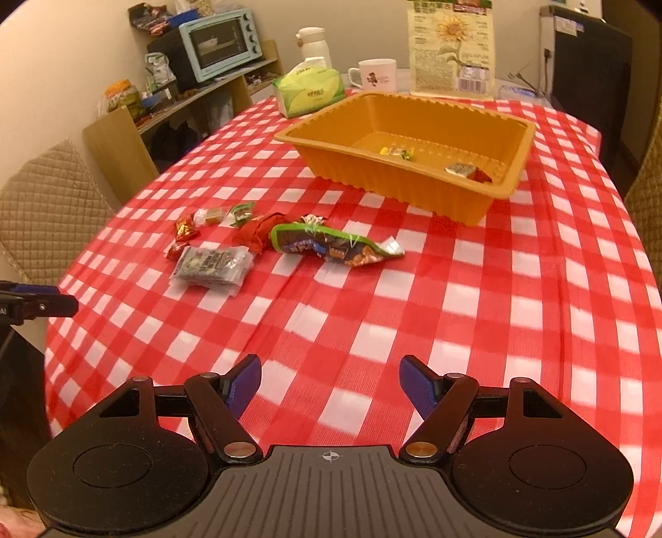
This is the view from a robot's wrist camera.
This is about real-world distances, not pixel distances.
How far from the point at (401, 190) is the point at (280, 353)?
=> My estimate is 199 millimeters.
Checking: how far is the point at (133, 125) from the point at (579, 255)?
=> I'd say 1090 millimeters.
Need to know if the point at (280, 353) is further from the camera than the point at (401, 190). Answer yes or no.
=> No
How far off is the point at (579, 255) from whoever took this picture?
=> Roughly 231 millimeters.
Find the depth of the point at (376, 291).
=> I'd estimate 250 millimeters.
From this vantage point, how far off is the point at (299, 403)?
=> Depth: 198 millimeters.
